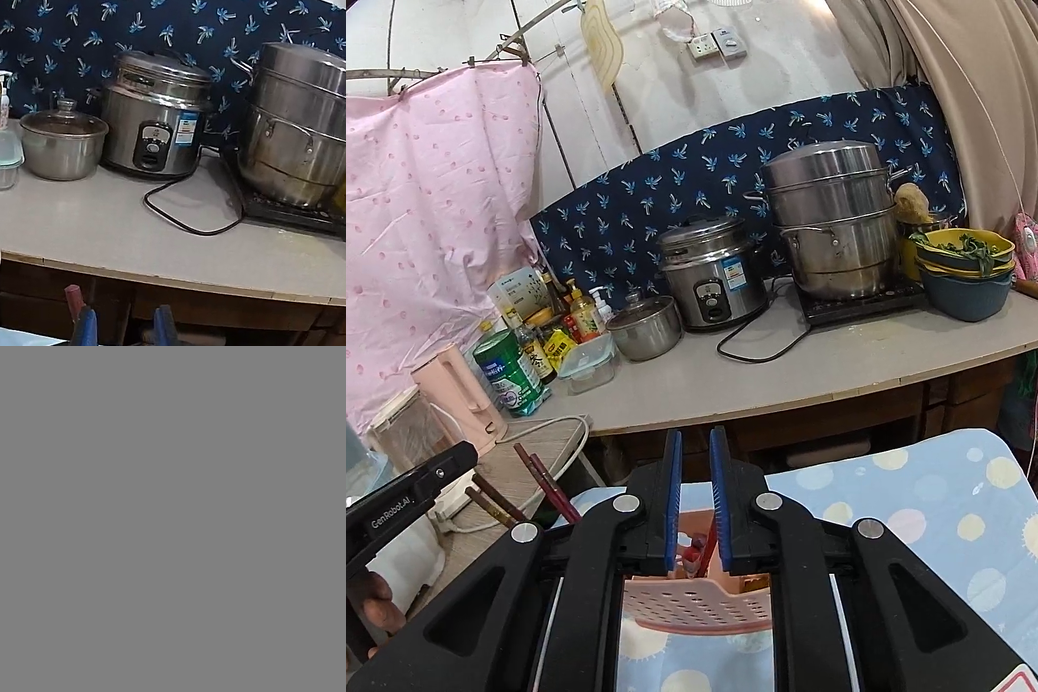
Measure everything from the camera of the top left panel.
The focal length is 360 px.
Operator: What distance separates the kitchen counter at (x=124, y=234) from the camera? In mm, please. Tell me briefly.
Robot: Seen from the camera, the kitchen counter at (x=124, y=234) lies at a depth of 595 mm.
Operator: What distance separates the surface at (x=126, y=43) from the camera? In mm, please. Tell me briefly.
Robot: Seen from the camera, the surface at (x=126, y=43) lies at a depth of 952 mm.
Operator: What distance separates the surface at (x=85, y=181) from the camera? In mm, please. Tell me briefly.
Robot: Seen from the camera, the surface at (x=85, y=181) lies at a depth of 744 mm.
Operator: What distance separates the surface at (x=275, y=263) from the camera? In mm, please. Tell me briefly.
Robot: Seen from the camera, the surface at (x=275, y=263) lies at a depth of 616 mm.
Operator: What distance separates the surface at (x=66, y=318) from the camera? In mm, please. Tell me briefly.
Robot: Seen from the camera, the surface at (x=66, y=318) lies at a depth of 681 mm.
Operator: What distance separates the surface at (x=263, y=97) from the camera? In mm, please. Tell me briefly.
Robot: Seen from the camera, the surface at (x=263, y=97) lies at a depth of 728 mm.
